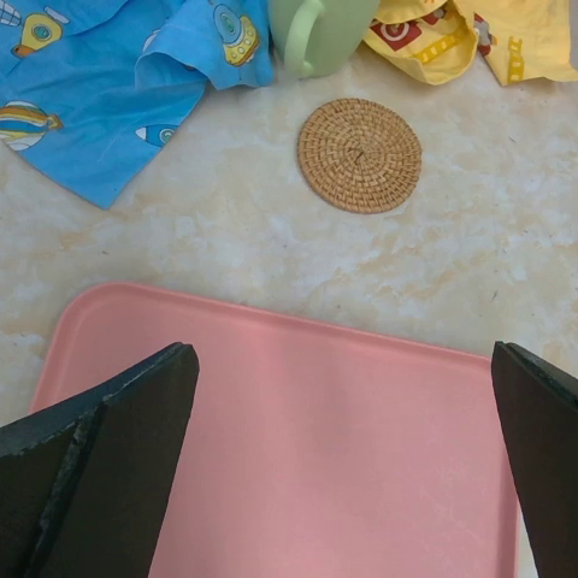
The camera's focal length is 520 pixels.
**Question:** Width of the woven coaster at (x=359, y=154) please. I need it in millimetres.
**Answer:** ~97 mm.

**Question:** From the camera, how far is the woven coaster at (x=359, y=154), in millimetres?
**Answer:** ~399 mm.

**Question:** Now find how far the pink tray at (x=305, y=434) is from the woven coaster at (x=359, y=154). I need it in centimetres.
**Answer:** ~21.0 cm.

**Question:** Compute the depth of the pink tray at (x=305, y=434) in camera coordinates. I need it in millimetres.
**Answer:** ~332 mm.

